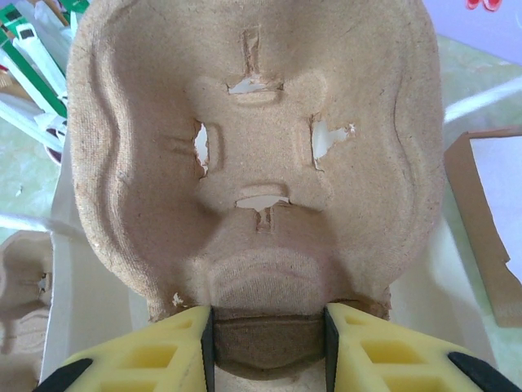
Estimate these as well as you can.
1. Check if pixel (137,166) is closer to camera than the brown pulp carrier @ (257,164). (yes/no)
Yes
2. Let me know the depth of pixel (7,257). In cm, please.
Maybe 33.0 centimeters.
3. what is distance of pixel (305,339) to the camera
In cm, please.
The depth is 8.8 centimeters.
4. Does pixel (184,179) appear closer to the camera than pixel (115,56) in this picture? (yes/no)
No
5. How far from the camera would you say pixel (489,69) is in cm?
Pixel (489,69) sits about 43.8 centimeters away.
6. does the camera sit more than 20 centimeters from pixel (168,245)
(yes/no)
No
